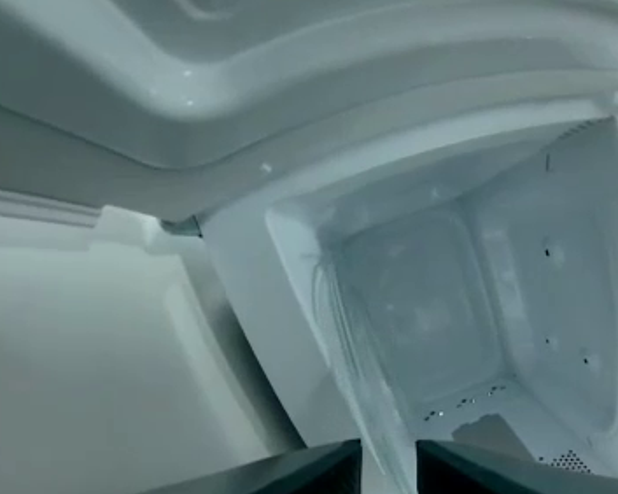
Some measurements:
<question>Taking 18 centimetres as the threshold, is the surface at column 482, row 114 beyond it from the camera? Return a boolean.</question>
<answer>False</answer>
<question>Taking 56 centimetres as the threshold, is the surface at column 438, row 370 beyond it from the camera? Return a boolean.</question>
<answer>False</answer>
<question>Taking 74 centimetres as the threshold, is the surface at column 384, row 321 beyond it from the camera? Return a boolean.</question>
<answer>False</answer>
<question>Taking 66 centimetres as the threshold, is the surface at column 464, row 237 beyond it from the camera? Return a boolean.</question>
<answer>False</answer>
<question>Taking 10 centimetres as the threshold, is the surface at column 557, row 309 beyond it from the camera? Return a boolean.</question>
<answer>True</answer>
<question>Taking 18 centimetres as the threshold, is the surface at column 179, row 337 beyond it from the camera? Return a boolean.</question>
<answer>False</answer>
